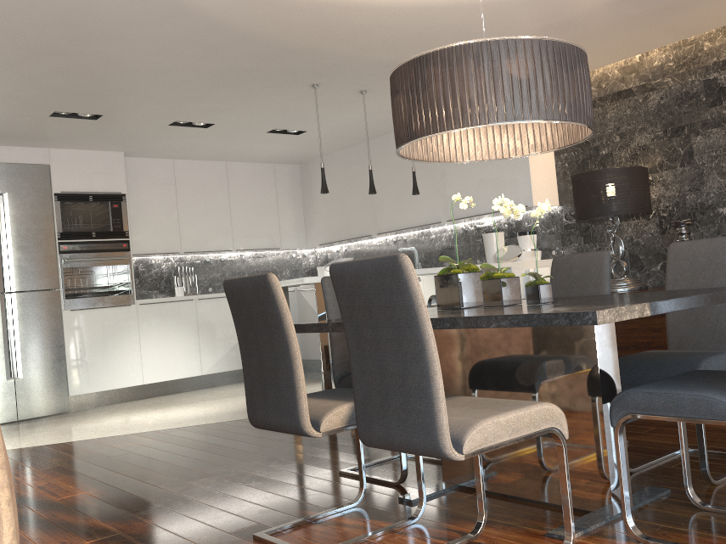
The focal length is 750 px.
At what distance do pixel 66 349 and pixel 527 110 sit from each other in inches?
235

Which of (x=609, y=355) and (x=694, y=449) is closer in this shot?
(x=609, y=355)

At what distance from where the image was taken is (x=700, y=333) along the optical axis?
10.4ft

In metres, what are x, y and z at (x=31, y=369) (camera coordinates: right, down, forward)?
(-3.00, 0.89, 7.18)

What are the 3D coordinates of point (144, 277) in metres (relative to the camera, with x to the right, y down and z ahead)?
(-2.36, 0.06, 8.44)

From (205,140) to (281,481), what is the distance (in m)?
4.67

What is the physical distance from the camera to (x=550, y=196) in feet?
21.2

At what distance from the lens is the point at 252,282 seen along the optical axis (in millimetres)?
2616

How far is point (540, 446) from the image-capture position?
9.11 feet

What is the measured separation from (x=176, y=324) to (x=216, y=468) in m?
4.07

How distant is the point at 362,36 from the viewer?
15.7 feet

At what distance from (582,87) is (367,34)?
2350mm

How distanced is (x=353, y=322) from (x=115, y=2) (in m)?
2.73

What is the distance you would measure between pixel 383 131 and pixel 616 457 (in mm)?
5611

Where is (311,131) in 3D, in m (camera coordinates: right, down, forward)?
(-0.51, -1.39, 7.51)

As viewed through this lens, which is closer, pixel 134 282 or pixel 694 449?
pixel 694 449

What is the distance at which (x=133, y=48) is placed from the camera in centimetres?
479

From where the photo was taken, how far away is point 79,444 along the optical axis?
5.45m

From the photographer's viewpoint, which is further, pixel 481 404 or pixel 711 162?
pixel 711 162

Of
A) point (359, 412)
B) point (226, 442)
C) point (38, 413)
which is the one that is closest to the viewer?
point (359, 412)

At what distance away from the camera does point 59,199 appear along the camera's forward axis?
744 centimetres

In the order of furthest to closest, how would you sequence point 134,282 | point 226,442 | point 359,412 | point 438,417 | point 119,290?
point 134,282 > point 119,290 > point 226,442 > point 359,412 > point 438,417

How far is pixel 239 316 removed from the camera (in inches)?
109
